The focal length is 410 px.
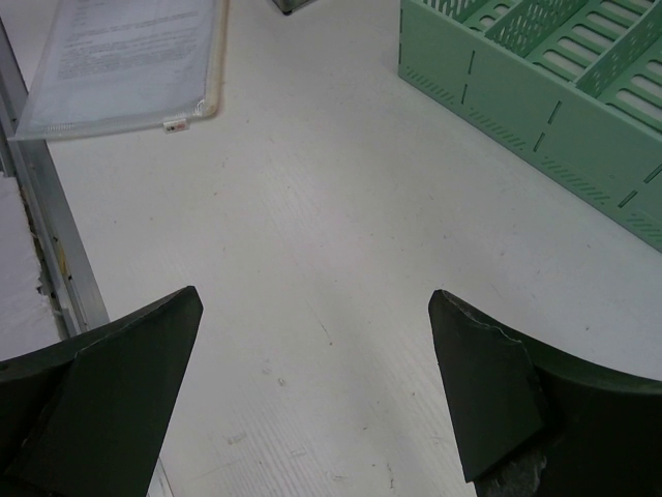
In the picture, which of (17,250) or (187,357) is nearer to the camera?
(187,357)

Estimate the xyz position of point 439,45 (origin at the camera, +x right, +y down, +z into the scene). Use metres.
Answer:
(0.094, -0.182, 0.350)

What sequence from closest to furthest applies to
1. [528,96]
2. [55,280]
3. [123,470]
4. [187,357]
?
[123,470], [187,357], [528,96], [55,280]

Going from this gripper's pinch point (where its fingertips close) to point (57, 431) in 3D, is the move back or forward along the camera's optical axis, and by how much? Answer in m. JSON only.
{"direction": "back", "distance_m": 0.075}

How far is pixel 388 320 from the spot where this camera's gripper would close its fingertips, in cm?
18.3

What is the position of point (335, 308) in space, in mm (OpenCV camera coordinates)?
(4, 43, 331)

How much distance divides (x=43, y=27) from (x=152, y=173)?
316 millimetres

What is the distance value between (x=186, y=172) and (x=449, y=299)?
1.124 feet

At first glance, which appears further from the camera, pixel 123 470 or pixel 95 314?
pixel 95 314

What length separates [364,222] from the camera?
1.179 ft

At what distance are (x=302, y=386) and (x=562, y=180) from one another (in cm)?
27.7

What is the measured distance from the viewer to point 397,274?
0.336 meters

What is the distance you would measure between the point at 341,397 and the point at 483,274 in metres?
0.148

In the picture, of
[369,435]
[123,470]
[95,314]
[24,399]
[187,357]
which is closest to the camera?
[24,399]

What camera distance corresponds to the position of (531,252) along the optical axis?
0.330 metres

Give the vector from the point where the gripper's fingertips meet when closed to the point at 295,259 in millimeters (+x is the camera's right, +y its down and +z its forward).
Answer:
(-25, -12, 203)

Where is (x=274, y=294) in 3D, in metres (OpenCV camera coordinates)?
(-0.048, 0.034, 0.342)

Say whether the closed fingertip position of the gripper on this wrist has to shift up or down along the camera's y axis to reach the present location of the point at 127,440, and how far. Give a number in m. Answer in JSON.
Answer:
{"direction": "down", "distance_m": 0.029}

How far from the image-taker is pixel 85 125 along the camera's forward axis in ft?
1.465

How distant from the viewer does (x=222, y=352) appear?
0.327 metres

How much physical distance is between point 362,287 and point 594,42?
0.346 metres

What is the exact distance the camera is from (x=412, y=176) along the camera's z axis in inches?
14.64

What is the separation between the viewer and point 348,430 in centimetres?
29.3

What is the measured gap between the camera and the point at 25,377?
70 millimetres

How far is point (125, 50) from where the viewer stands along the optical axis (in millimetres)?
487

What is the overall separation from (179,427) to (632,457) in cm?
31.5

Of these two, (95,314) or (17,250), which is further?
(17,250)
